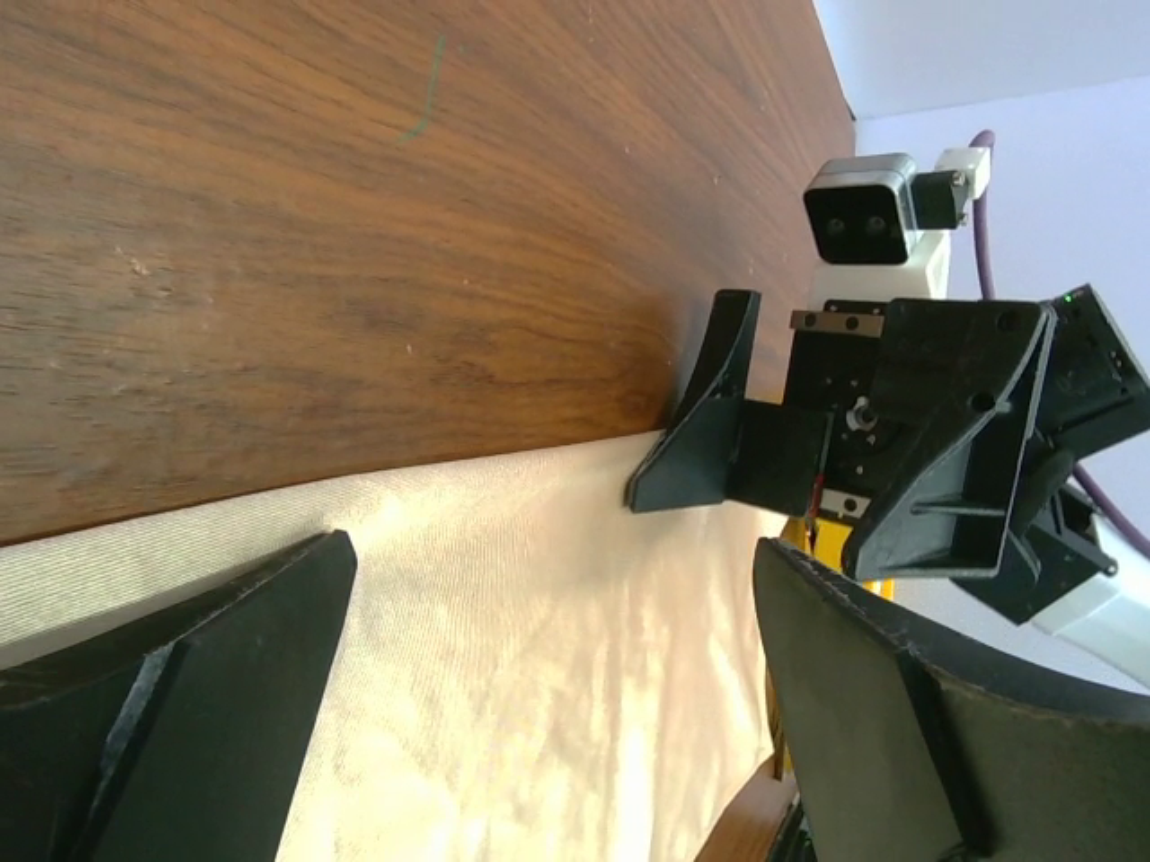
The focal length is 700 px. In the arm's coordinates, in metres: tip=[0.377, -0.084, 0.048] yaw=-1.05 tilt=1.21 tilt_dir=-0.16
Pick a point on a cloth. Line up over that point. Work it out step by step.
Cloth: at (545, 692)
Where the gripper would land: (397, 533)
Offset right in the picture: about 0.071 m
Offset up in the picture: about -0.065 m
Picture right, in the arm's axes = (cos(yaw), sin(yaw)) = (cos(-1.05), sin(-1.05)) = (0.498, -0.867)
Picture up, in the arm's axes = (-sin(yaw), cos(yaw)) = (0.867, 0.498)
Move = offset right * picture right + offset up * picture up = 0.071 * (0.498, -0.867) + (-0.065) * (0.867, 0.498) = (-0.021, -0.094) m
Goal = tip + move = (0.377, -0.084) + (-0.021, -0.094) = (0.356, -0.178) m
Distance to move = sqrt((-0.021)^2 + (-0.094)^2) = 0.096 m
Lined up before the move (within 0.02 m)? 0.096 >= 0.02, so no
